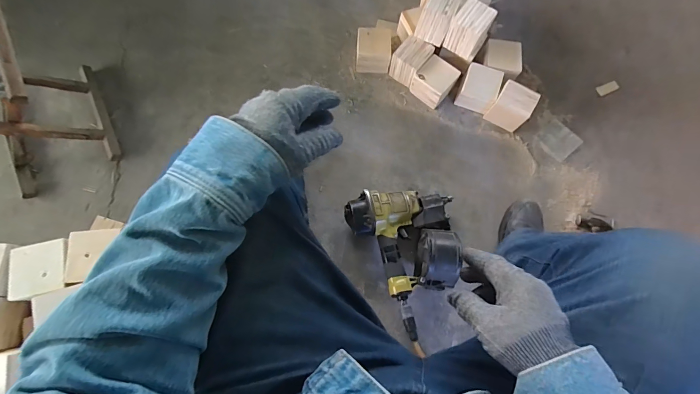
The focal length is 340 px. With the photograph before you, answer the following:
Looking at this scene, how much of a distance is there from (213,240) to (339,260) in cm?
58.2

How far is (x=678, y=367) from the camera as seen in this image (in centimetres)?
32.5

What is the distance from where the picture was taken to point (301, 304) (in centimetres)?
37.4

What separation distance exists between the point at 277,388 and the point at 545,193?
0.858 meters

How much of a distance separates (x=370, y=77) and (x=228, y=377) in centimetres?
90.3

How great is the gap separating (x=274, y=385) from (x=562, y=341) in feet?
0.901

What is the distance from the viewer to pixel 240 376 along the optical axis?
1.105 feet

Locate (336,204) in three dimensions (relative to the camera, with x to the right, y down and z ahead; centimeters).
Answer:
(-3.8, 2.1, 92.0)

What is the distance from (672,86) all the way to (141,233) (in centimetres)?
134.3

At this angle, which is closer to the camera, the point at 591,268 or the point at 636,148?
the point at 591,268

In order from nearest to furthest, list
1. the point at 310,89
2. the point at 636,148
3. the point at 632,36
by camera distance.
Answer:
the point at 310,89 → the point at 636,148 → the point at 632,36

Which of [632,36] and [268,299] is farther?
[632,36]

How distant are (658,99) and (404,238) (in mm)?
838

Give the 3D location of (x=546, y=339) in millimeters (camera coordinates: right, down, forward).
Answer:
(176, 128, 301)

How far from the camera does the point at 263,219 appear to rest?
1.264 feet

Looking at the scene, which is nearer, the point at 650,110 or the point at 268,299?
the point at 268,299

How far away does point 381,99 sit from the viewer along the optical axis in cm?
101.0

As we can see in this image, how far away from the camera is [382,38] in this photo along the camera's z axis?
964 mm

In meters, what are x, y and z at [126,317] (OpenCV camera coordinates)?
(-0.175, 0.095, 0.263)

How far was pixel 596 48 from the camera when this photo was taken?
1053 mm

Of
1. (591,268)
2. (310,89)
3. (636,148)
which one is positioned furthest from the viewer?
(636,148)

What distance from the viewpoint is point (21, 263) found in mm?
634

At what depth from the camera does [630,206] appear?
0.884m
